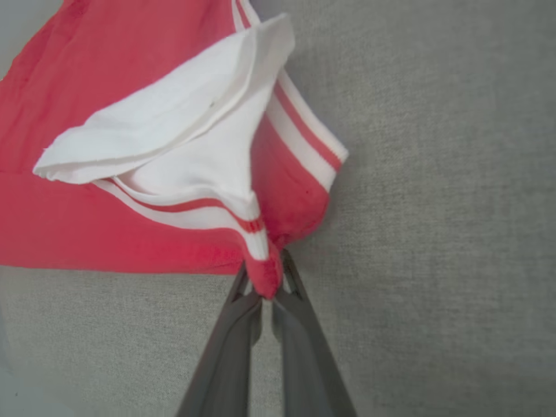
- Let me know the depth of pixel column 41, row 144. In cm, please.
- 22.1 centimeters.
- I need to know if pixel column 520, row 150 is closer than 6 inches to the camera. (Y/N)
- Y
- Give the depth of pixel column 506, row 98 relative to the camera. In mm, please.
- Approximately 90 millimeters.
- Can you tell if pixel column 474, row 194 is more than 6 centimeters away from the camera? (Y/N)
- Y
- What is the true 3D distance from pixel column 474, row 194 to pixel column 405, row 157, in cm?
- About 2.4 centimeters, straight-line.
